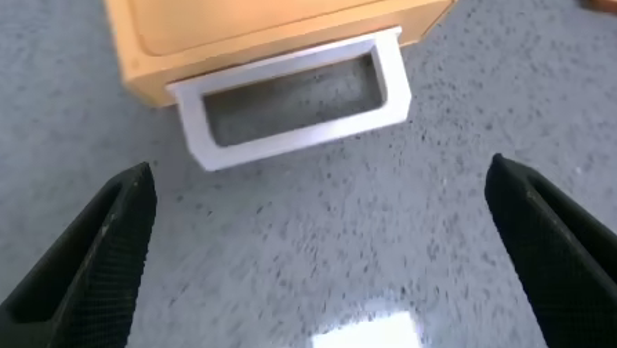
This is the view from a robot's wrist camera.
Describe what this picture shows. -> Two black gripper fingers are spread apart over a speckled grey surface, with a light orange drawer-like box that has a white handle at the top of the view.
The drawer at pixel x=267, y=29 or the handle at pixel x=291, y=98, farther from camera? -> the handle
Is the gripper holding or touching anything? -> No, nothing.
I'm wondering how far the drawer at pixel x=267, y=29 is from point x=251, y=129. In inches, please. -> 3.5 in
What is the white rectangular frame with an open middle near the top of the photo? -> It looks like a handle attached to a light orange, box-like object.
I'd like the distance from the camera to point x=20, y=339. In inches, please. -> 2.5 in
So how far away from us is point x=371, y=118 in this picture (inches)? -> 11.4 in
